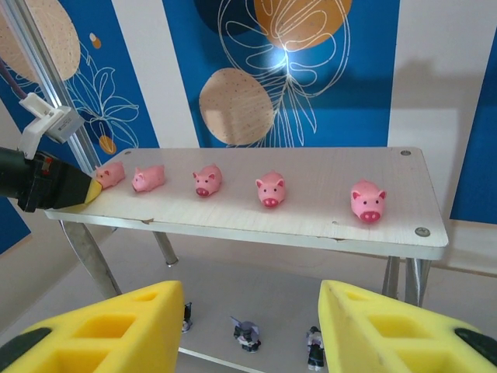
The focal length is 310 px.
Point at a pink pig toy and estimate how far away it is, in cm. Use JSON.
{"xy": [272, 188], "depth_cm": 33.9}
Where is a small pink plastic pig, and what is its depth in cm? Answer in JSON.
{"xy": [366, 196], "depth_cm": 29.5}
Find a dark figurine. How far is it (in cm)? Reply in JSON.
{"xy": [245, 333], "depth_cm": 47.1}
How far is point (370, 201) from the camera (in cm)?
29.2
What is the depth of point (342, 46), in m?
0.507
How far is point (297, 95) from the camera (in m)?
0.583
